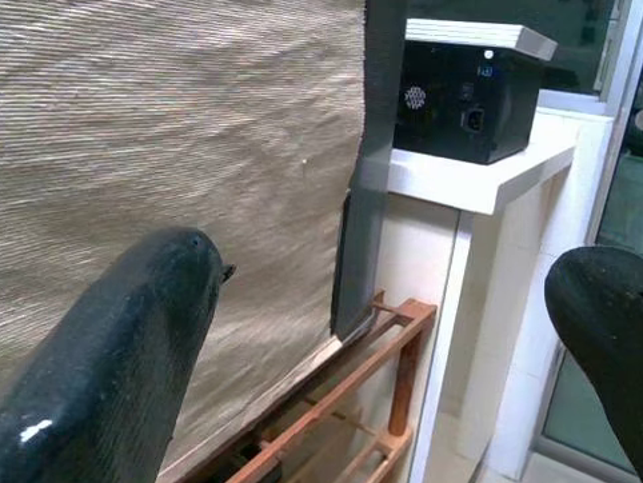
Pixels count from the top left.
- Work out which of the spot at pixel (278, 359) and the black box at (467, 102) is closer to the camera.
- The spot at pixel (278, 359) is closer.
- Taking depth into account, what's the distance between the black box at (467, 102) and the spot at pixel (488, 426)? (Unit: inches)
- They're about 26.8 in apart.
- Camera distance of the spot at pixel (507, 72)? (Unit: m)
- That's 0.608 m.
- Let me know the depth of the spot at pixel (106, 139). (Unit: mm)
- 218 mm, roughly.
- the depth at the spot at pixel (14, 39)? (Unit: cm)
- Maybe 18.2 cm.
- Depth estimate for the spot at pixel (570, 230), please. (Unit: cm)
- Roughly 97.4 cm from the viewpoint.
